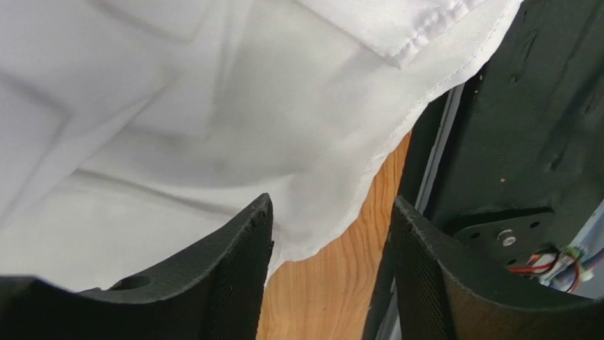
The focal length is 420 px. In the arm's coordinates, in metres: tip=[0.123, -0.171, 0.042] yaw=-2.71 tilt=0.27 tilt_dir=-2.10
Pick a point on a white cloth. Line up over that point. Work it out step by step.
White cloth: at (322, 94)
Spot straight below the gripper: (311, 141)
Gap right in the picture ≈ 0.005 m
Gap up in the picture ≈ 0.022 m
Picture right, in the arm's axes = (cos(yaw), sin(yaw)) = (cos(-2.71), sin(-2.71)) = (-0.908, -0.418)
Picture up, in the arm's axes = (-sin(yaw), cos(yaw)) = (0.418, -0.908)
Move = gap right × picture right + gap up × picture up = 0.005 × (-0.908, -0.418) + 0.022 × (0.418, -0.908) = (0.005, -0.022) m
New position = tip + move = (0.123, -0.171) + (0.005, -0.022) = (0.128, -0.193) m
Length of the move = √(0.005² + (-0.022)²) = 0.023 m
Lined up to begin with (within 0.02 m)? 0.023 ≥ 0.02, so no
